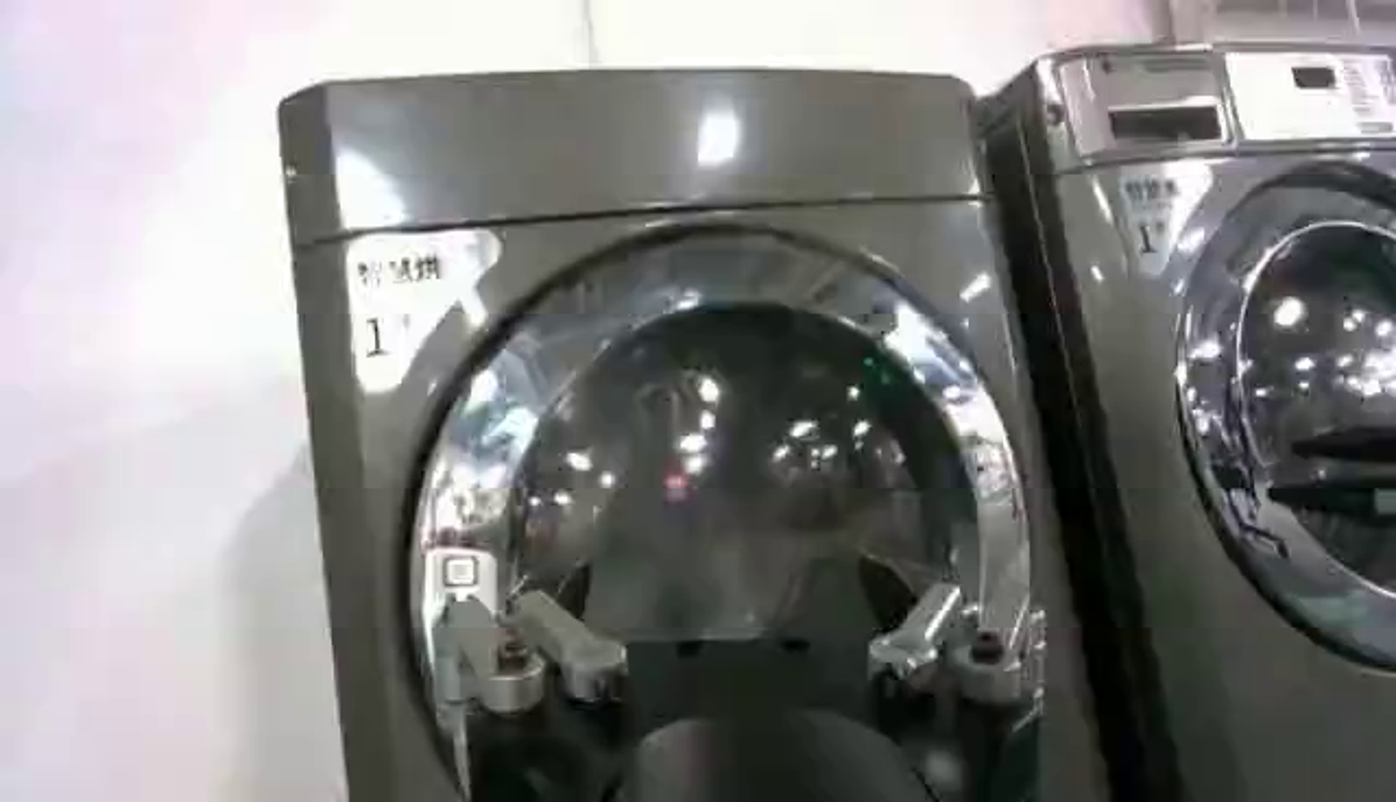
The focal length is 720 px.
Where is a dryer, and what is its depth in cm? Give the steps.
Location: (686, 508)
Opposite edges: (315, 464), (1029, 421)
Span in the image = sqrt((1029 - 315)^2 + (464 - 421)^2) = 715 px
Physical span: about 62.9 cm
Depth = focal length * physical span / span in the image = 720 * 62.9 / 715 = 63.3 cm
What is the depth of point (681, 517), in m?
0.625
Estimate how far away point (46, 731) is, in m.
1.046
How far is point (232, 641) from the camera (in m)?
1.116
